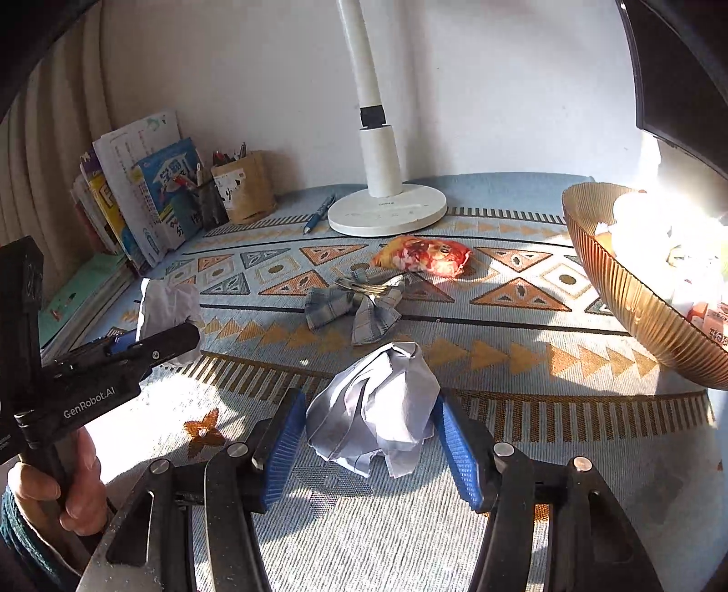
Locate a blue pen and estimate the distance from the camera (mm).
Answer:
(319, 214), 377 mm

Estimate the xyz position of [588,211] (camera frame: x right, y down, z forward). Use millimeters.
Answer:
(225, -114, 203)

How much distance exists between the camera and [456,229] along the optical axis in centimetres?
29.6

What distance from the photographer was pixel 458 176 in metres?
0.376

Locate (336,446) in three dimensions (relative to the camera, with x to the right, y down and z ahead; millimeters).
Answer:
(-12, 50, 105)

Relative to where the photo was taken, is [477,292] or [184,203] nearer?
[477,292]

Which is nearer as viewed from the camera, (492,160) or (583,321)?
(583,321)

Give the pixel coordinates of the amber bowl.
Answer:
[637,310]

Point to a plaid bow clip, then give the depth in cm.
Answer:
[360, 305], 21.9 cm

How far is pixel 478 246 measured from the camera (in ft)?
0.870

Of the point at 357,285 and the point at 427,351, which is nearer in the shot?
the point at 427,351

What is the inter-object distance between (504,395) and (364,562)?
0.391ft

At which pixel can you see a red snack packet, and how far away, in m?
(423, 255), 0.233 m

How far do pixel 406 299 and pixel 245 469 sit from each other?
181 millimetres

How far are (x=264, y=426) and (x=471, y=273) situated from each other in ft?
0.690

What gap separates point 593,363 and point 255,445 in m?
0.201

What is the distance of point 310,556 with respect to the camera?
0.329 feet

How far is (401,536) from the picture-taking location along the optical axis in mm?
104

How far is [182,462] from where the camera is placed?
0.144 meters

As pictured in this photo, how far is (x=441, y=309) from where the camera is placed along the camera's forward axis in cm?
20.8

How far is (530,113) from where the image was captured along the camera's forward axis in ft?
0.873
